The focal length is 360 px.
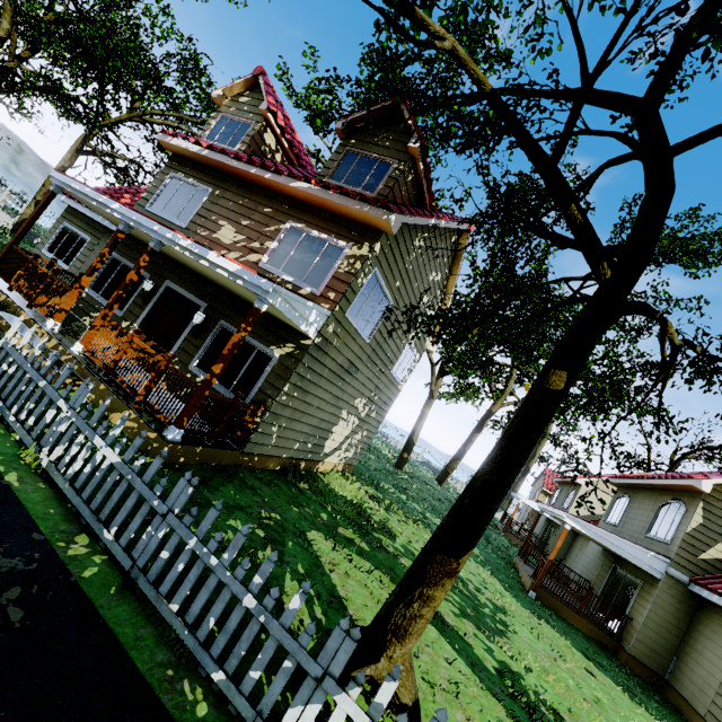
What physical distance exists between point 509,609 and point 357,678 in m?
9.12

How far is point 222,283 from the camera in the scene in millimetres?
8102

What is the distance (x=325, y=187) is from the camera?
29.7 ft

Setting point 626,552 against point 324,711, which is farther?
point 626,552

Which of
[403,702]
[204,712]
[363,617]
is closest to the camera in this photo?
[204,712]

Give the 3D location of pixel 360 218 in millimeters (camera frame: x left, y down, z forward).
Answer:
(13, -3249, 8219)

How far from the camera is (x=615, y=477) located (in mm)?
18766

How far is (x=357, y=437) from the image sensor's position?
13.2 meters

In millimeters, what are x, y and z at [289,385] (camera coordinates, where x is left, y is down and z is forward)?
(1562, 529, 7871)

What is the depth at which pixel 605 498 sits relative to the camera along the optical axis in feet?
82.7

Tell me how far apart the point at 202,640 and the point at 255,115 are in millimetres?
12431

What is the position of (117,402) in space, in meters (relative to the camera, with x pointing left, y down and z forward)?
(4.25, 0.72, 6.30)

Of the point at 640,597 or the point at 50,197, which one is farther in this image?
the point at 640,597

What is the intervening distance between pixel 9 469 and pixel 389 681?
4.37m

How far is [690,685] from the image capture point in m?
10.1

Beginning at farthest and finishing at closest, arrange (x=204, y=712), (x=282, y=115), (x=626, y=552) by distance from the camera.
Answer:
1. (x=626, y=552)
2. (x=282, y=115)
3. (x=204, y=712)

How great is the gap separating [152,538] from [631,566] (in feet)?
56.9

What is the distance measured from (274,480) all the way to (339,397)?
294 cm

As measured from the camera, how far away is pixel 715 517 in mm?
11797

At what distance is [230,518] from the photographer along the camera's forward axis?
217 inches

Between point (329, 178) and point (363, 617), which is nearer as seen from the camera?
point (363, 617)

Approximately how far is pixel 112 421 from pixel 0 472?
2.45 metres

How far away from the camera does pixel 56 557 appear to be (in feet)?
10.6
